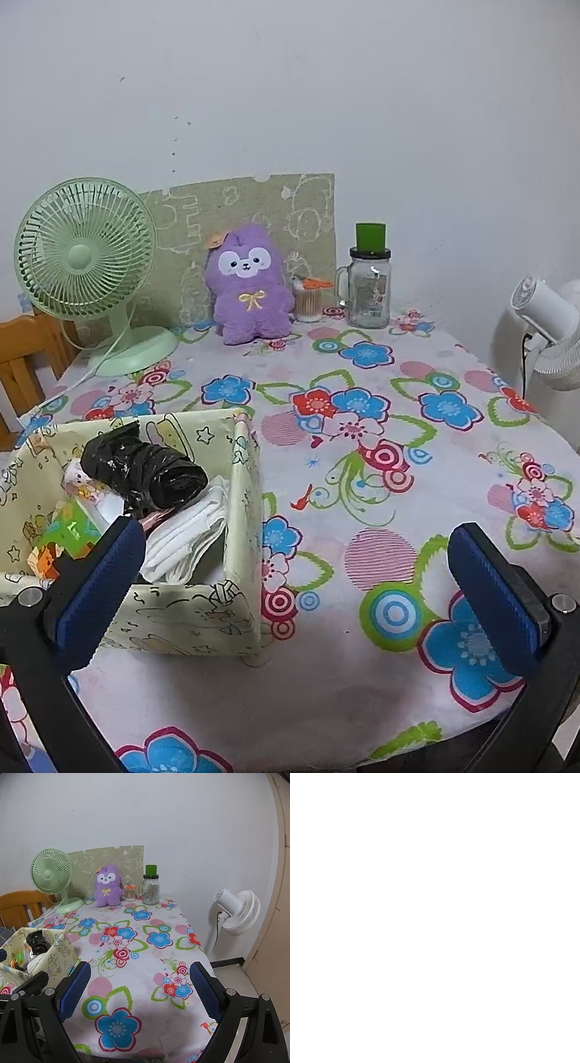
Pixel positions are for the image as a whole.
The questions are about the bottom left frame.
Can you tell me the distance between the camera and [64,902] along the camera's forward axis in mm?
618

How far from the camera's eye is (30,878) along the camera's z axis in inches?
25.00

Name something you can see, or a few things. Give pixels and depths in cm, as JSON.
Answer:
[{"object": "table", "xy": [163, 933], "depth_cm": 44.9}]

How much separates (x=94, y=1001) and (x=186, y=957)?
0.255m

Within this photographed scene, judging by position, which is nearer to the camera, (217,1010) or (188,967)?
(217,1010)

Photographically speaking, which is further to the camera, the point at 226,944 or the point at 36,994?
the point at 226,944

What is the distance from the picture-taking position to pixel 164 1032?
0.178 metres

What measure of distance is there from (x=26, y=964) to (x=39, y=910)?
0.671 metres

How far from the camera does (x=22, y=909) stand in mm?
700

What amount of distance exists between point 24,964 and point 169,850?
2.533ft

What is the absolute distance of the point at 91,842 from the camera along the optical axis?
61.4 cm

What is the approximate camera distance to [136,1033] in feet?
0.578

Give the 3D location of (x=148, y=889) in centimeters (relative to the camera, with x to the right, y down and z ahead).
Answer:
(1.4, -13.3, 62.1)

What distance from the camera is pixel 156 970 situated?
314 mm

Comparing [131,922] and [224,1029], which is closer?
[224,1029]

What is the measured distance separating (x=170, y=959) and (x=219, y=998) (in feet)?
0.948

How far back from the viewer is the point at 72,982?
0.076 metres

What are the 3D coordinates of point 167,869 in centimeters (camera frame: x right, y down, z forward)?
(12.2, -26.6, 71.4)
